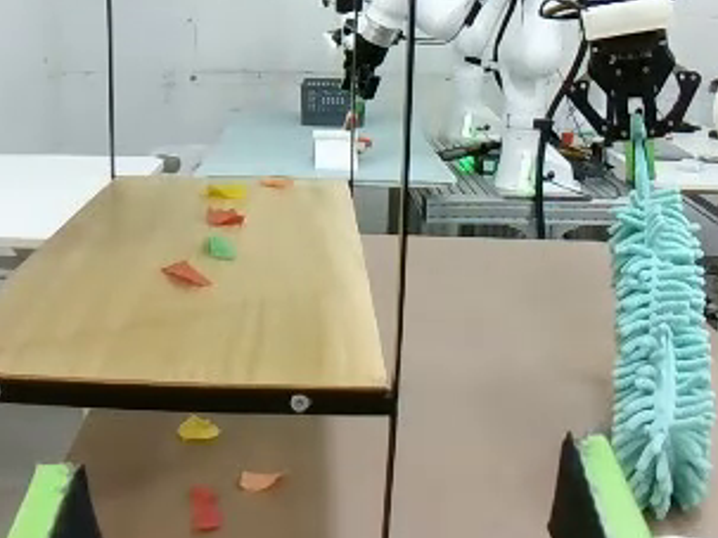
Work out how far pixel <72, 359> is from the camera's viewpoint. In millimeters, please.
348 millimeters

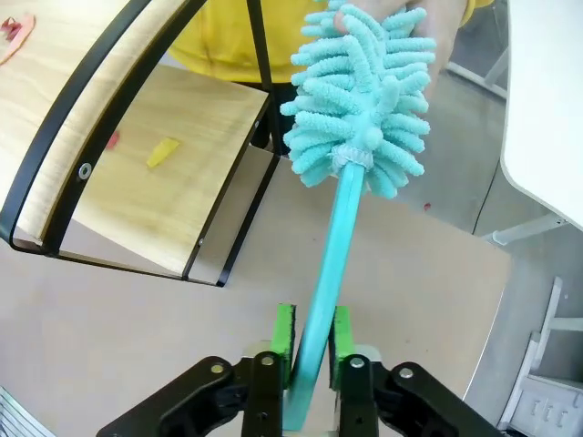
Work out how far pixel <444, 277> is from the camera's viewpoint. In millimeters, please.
404 millimeters

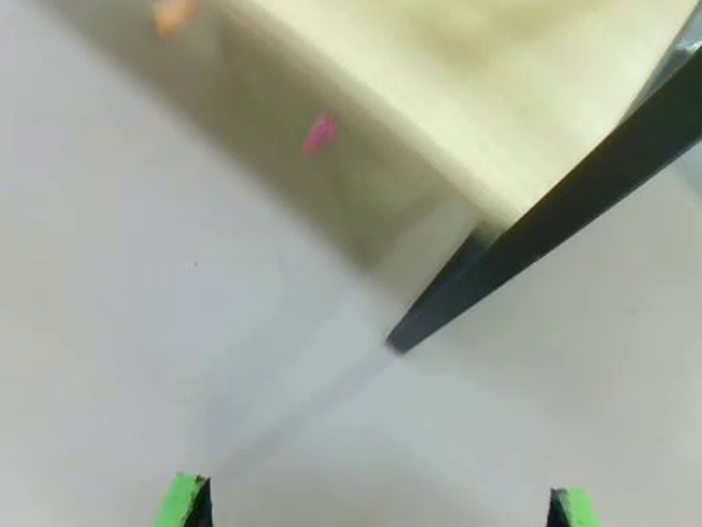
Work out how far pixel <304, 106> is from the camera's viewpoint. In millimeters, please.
332 millimeters

